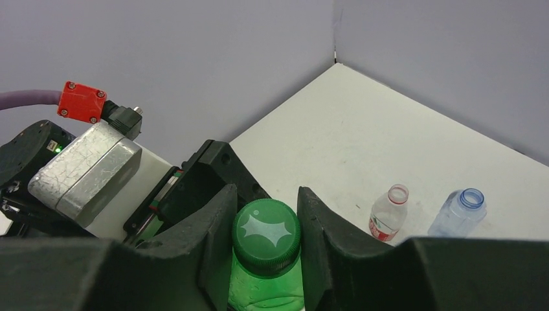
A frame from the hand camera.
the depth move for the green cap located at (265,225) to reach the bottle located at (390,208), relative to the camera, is farther
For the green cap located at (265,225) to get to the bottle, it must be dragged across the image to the right.
